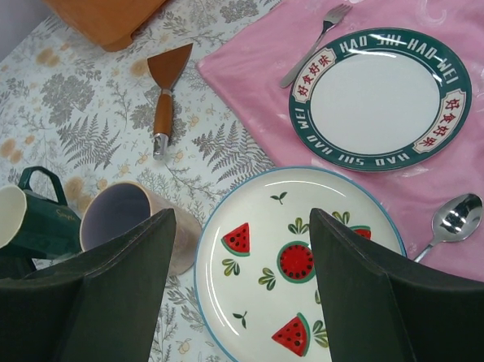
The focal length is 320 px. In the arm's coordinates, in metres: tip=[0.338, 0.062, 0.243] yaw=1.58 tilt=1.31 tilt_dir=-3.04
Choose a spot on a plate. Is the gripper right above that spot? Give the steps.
Plate: at (380, 99)
Spot straight below the gripper: (301, 271)
Gap right in the picture ~ 0.105 m
Gap up in the picture ~ 0.201 m
Picture right, in the arm's axes = (cos(yaw), sin(yaw)) = (cos(1.58), sin(1.58)) = (-0.009, 1.000)
Picture up, in the arm's axes = (-sin(yaw), cos(yaw)) = (-1.000, -0.009)
Move = gap right * picture right + gap up * picture up = 0.105 * (-0.009, 1.000) + 0.201 * (-1.000, -0.009) = (-0.202, 0.103) m
Goal = tip + move = (0.338, 0.062) + (-0.202, 0.103) = (0.136, 0.165) m
Length of the move = sqrt((-0.202)**2 + 0.103**2) = 0.227 m
Lined up (within 0.02 m)? 0.227 >= 0.02, so no
